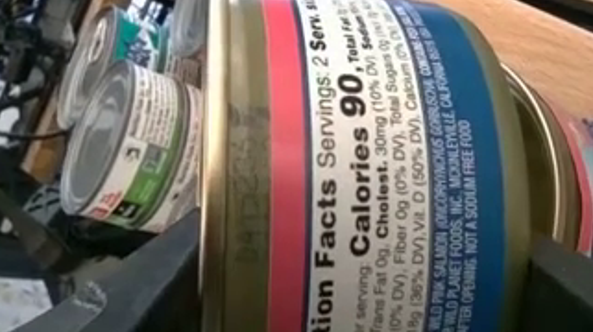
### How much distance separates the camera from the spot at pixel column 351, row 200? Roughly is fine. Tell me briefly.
The spot at pixel column 351, row 200 sits 8 centimetres from the camera.

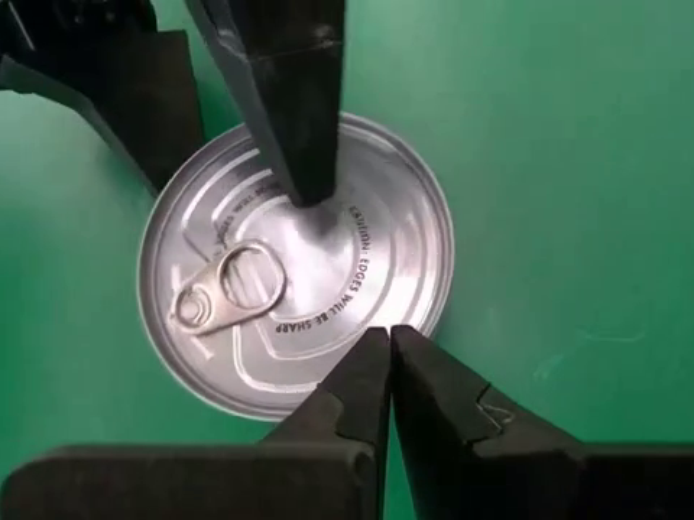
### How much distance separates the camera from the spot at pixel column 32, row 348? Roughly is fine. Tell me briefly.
The spot at pixel column 32, row 348 sits 16 centimetres from the camera.

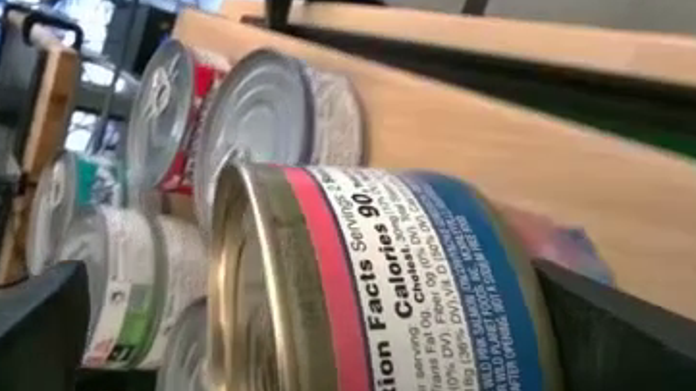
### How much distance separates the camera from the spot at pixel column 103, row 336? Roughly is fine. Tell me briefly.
The spot at pixel column 103, row 336 sits 29 centimetres from the camera.

